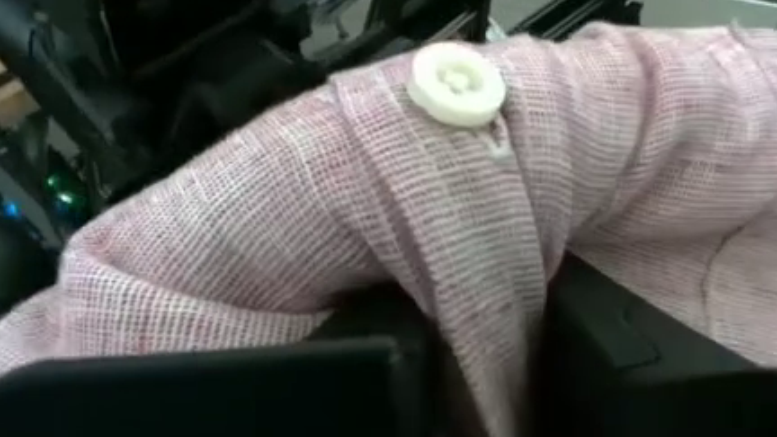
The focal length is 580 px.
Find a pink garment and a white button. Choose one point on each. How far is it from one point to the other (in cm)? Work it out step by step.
Pink garment: pixel (729, 164), depth ≈ 9.3 cm
White button: pixel (457, 90), depth ≈ 7.3 cm
Offset in the image plane ≈ 4.6 cm
Depth offset = 9.3 - 7.3 = 2.0 cm
Distance = sqrt(offset in the image plane^2 + depth offset^2) = sqrt(4.6^2 + 2.0^2) = 5.0 cm
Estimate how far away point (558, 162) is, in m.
0.077
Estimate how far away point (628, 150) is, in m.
0.086
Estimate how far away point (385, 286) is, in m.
0.076
